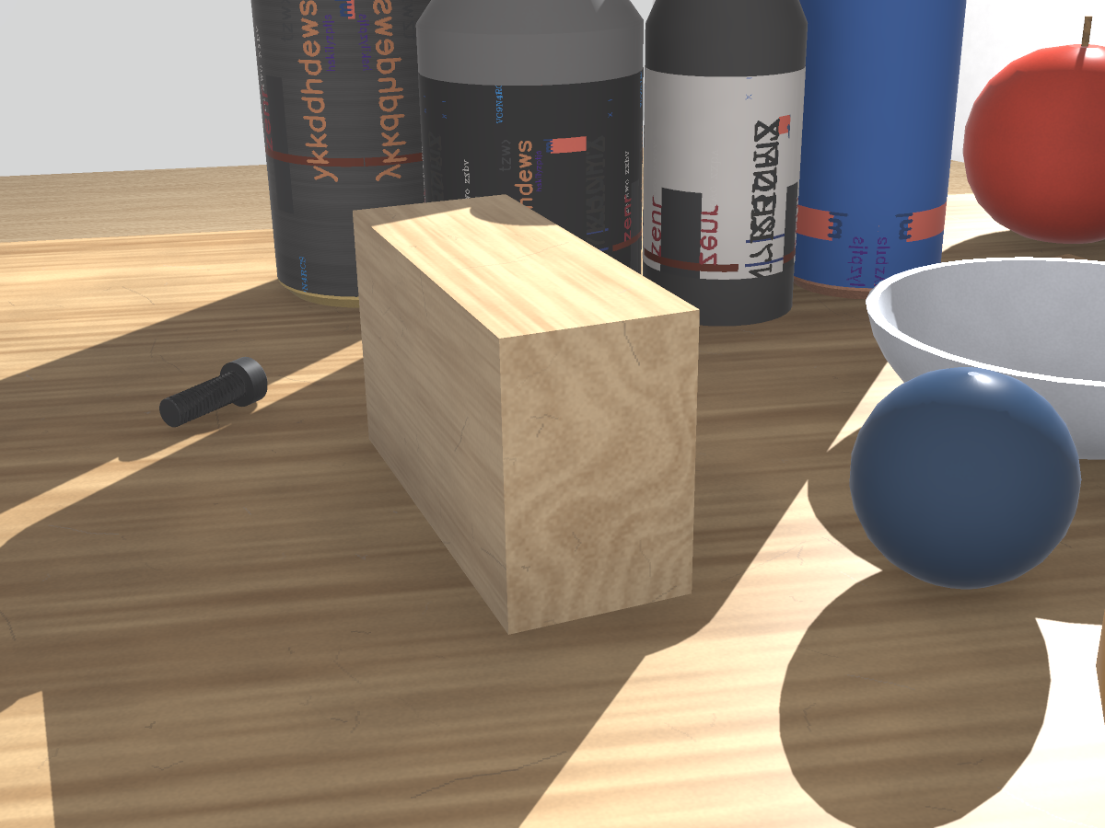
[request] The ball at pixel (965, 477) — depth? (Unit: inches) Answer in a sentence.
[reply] It's about 9.5 inches away.
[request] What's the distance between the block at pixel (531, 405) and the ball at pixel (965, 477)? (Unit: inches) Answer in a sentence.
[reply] It's about 3.1 inches.
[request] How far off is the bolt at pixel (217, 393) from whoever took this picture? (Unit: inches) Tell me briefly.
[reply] Estimated at 13.6 inches.
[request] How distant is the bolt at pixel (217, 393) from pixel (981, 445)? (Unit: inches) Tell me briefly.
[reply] roughly 7.7 inches
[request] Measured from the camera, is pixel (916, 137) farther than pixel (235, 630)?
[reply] Yes
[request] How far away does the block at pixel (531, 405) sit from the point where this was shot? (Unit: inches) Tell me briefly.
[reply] 9.3 inches or so.
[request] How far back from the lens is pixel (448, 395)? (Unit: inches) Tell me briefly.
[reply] Around 10.3 inches.
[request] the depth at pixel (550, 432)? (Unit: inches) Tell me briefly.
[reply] Roughly 9.4 inches.
